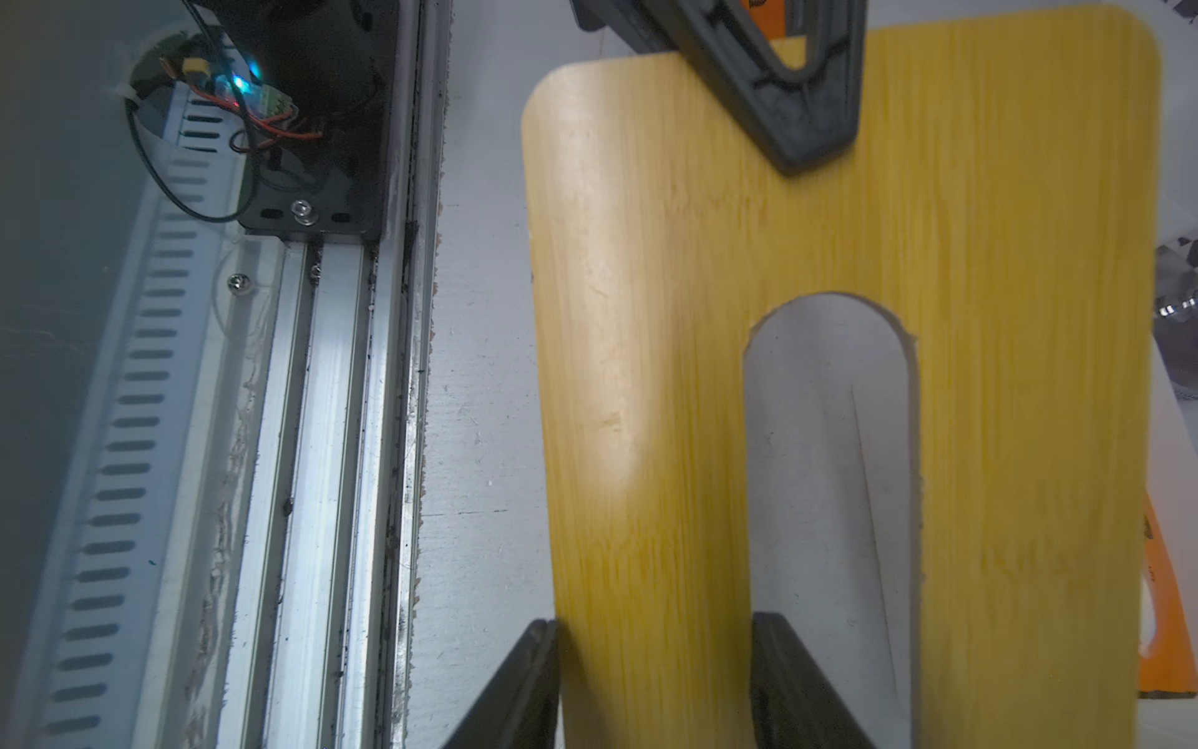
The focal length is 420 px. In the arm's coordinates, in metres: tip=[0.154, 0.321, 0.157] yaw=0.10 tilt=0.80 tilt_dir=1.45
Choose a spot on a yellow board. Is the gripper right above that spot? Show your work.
Yellow board: at (979, 220)
Going straight down, the gripper lands at: (628, 628)
Offset right in the image ≈ 0.061 m
Offset up in the image ≈ 0.075 m
Image right, in the arm's axes = (cos(yaw), sin(yaw)) = (cos(0.10), sin(0.10)) = (0.995, 0.100)
Image up, in the arm's axes = (-sin(yaw), cos(yaw)) = (-0.100, 0.995)
Move = offset right · image right + offset up · image up = 0.061 · (0.995, 0.100) + 0.075 · (-0.100, 0.995) = (0.053, 0.081) m
Target = tip + move = (0.154, 0.321) + (0.053, 0.081) = (0.207, 0.402) m
Distance to move = √(0.053² + 0.081²) = 0.097 m
Lined up (within 0.02 m)? 0.097 ≥ 0.02, so no
